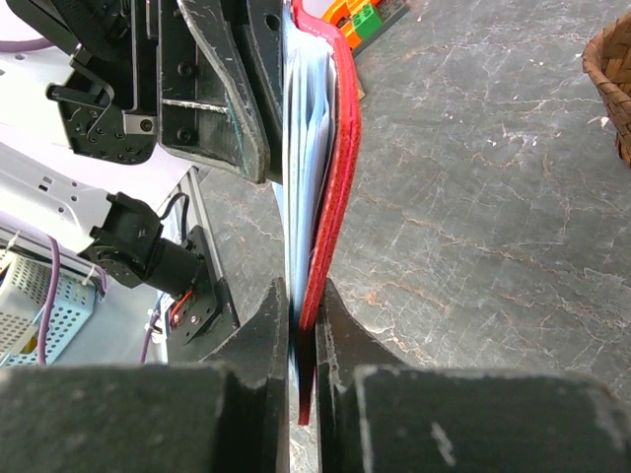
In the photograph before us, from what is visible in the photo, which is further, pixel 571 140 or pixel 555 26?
pixel 555 26

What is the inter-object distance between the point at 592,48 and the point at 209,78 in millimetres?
185

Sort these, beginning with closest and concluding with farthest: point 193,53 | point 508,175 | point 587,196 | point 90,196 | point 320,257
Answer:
point 320,257 < point 193,53 < point 587,196 < point 508,175 < point 90,196

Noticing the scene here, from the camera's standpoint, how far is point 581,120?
0.286 metres

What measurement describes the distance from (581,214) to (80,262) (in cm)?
83.4

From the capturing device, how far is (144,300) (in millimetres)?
660

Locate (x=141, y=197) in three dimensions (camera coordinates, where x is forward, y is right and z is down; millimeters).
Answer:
(807, -332, -74)

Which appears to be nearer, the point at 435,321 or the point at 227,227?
the point at 435,321

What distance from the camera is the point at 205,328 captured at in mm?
488

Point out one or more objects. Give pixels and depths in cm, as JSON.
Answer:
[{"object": "table", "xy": [505, 227], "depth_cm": 28.8}]

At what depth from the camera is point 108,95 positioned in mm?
291

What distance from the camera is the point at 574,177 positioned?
10.67 inches

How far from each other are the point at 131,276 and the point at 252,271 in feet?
0.464

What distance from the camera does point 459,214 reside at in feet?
1.050

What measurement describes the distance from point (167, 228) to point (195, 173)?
4.49 inches

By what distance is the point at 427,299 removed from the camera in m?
0.304

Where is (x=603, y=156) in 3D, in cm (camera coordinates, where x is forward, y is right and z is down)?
(26.4, 17.8, -5.0)

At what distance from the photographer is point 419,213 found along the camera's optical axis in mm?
349
